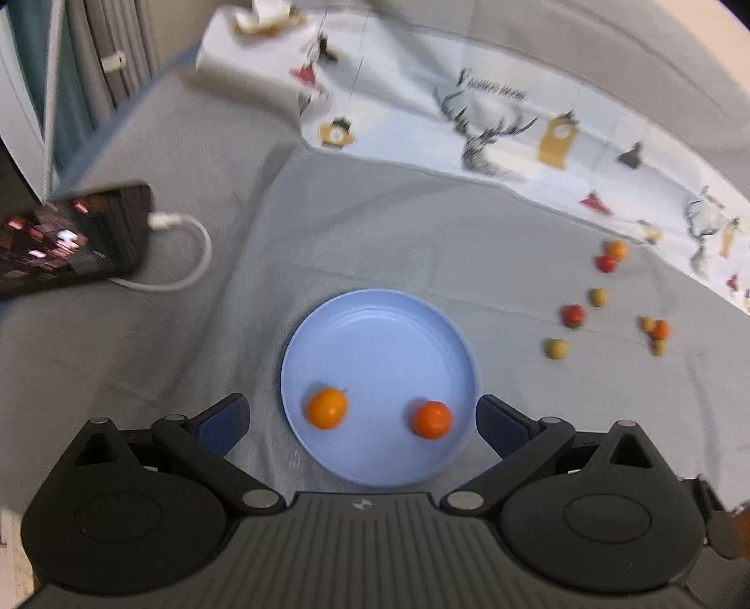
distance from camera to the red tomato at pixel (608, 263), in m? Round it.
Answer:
0.45
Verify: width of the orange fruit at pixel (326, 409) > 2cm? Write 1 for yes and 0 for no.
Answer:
1
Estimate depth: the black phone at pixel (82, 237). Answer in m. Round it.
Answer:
0.18
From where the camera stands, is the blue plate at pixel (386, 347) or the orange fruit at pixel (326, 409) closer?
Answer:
orange fruit
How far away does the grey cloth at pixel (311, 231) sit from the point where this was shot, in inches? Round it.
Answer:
16
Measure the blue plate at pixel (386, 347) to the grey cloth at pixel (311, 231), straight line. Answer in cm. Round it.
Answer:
16
